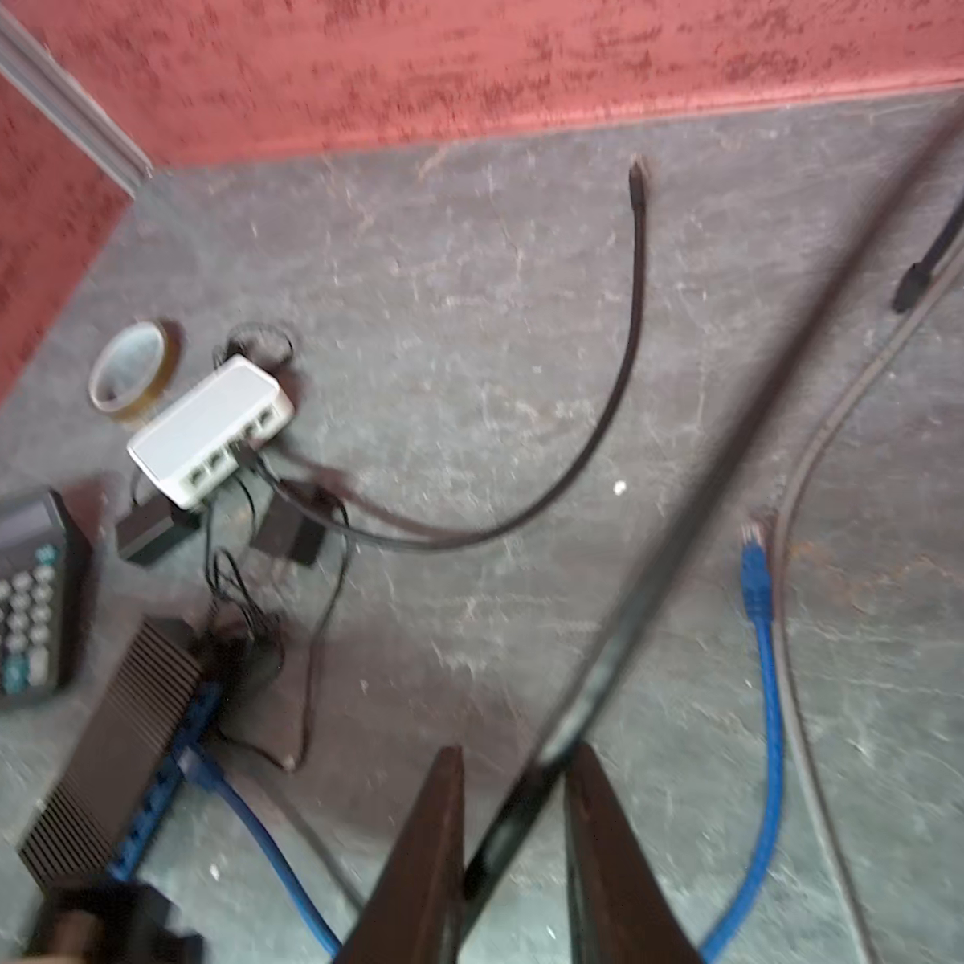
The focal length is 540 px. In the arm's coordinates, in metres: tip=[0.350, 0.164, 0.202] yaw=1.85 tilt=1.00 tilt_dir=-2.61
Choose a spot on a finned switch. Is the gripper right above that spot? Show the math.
Finned switch: pixel (113, 752)
Where the gripper would land: (646, 772)
Gap right in the image: about -0.300 m
Gap up in the image: about 0.011 m
Image right, in the arm's axes = (cos(yaw), sin(yaw)) = (cos(1.85), sin(1.85)) = (-0.276, 0.961)
Image up, in the arm's axes = (-sin(yaw), cos(yaw)) = (-0.961, -0.276)
Move = gap right * image right + gap up * image up = -0.300 * (-0.276, 0.961) + 0.011 * (-0.961, -0.276) = (0.072, -0.291) m
Goal = tip + move = (0.350, 0.164) + (0.072, -0.291) = (0.422, -0.127) m
Length of the move = sqrt(0.072^2 + (-0.291)^2) = 0.300 m
Lined up (within 0.02 m)? 0.300 >= 0.02, so no
